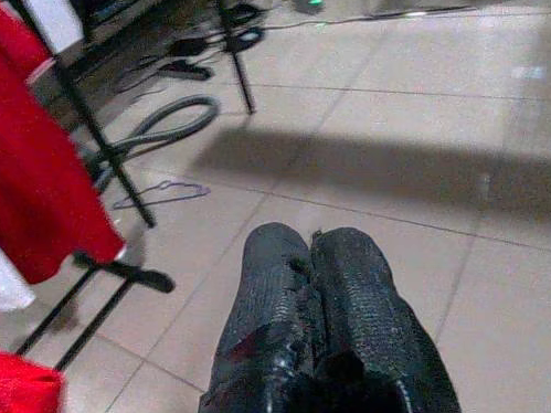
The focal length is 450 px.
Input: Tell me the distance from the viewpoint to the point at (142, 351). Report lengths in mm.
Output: 981 mm or so.
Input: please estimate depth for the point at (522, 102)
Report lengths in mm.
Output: It's roughly 1182 mm from the lens.
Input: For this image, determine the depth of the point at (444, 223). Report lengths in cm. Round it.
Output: 98 cm from the camera.
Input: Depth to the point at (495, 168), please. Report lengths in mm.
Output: That's 1043 mm.
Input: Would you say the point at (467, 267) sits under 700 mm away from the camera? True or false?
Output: false
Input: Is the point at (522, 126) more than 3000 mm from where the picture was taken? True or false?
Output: false
